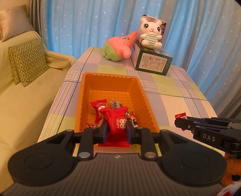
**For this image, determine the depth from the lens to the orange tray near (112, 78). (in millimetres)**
Estimated at 419 mm.

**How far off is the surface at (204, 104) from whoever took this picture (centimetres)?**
51.6 cm.

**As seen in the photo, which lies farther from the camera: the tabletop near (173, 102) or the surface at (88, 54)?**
The more distant is the surface at (88, 54).

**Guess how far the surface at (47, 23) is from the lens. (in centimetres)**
It's roughly 88.1 cm from the lens.

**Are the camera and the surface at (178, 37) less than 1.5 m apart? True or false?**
True

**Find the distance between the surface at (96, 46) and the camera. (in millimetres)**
963 mm or so.

